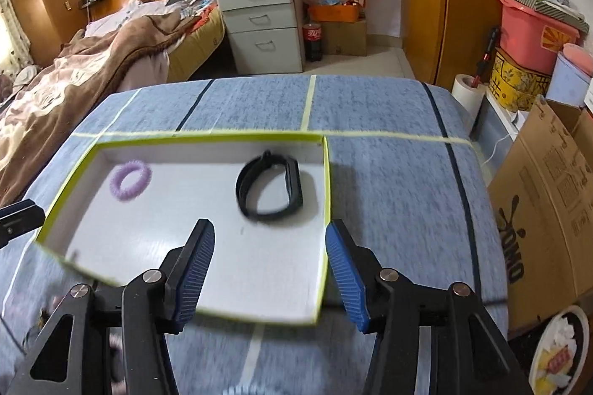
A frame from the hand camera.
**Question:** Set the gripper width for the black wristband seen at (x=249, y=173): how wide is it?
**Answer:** 5.2 cm.

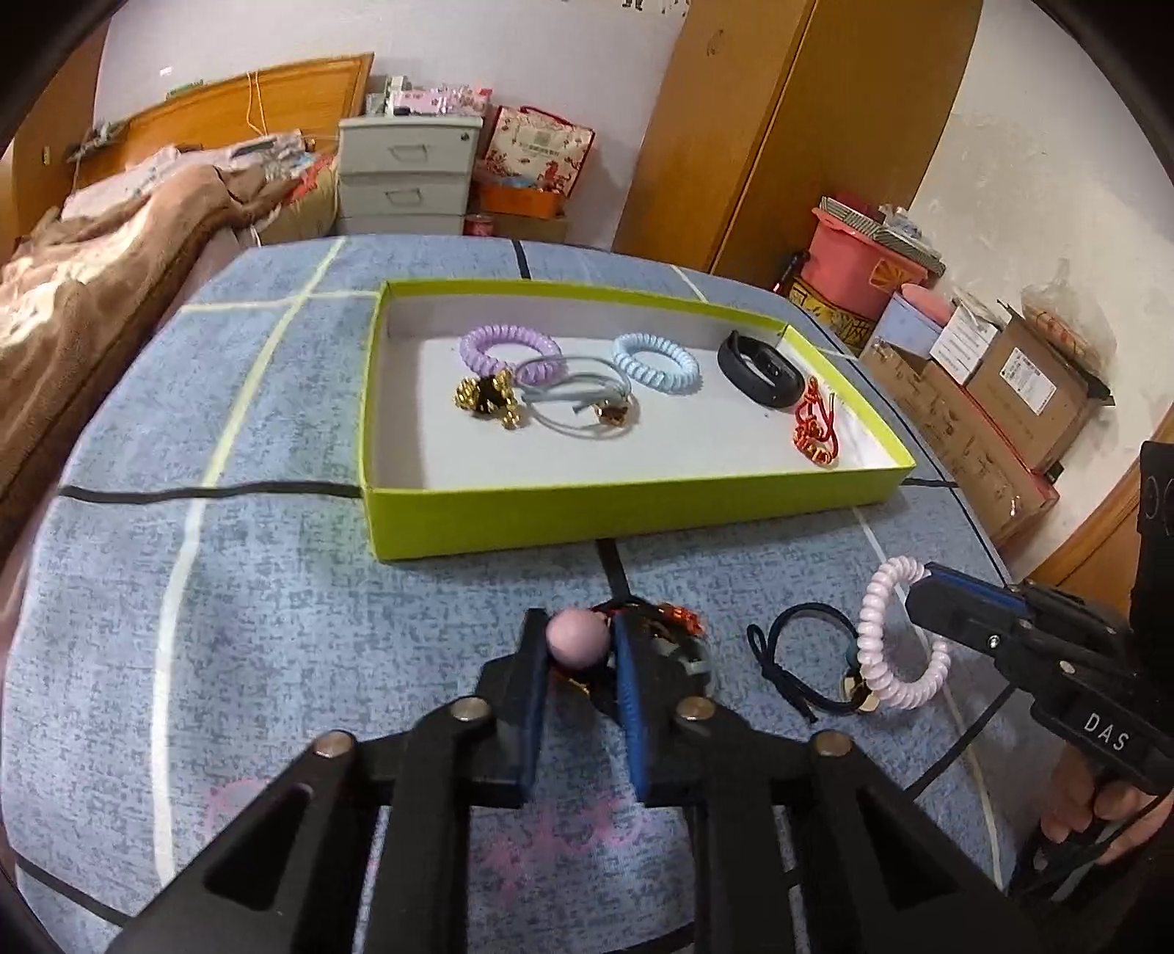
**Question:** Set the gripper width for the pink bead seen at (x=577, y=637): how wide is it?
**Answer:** 1.5 cm.

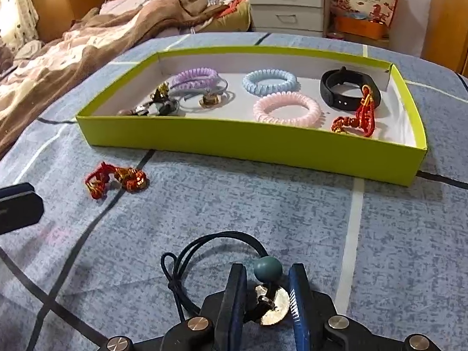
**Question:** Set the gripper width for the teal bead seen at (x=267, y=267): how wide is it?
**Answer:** 1.3 cm.

